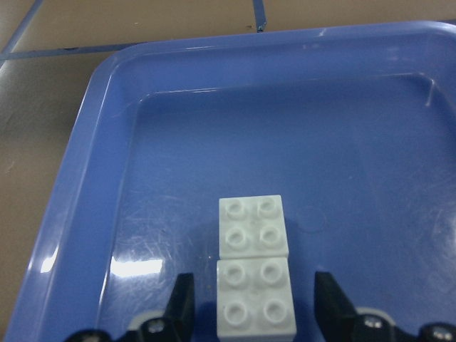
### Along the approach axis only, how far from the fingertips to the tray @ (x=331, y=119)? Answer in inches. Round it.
around 3 in

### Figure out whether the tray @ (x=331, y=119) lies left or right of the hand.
right

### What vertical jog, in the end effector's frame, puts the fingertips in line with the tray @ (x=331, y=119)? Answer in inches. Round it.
up 3 in

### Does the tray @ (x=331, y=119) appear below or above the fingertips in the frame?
above

